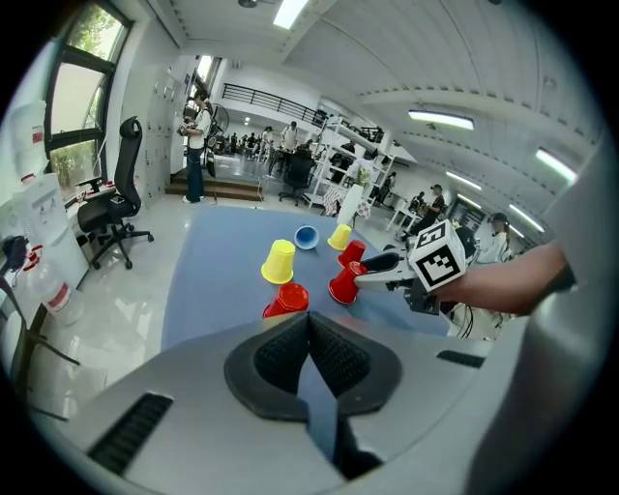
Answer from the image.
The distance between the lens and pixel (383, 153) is 3.10 meters.
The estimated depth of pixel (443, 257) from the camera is 0.16 meters.
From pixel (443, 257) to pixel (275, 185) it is 3.66 meters.
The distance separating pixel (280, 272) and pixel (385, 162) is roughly 4.34 meters.
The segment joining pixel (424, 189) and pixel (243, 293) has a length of 6.71 meters.
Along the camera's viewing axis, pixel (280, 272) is 0.31 meters out.
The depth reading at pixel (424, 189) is 4.60 meters.
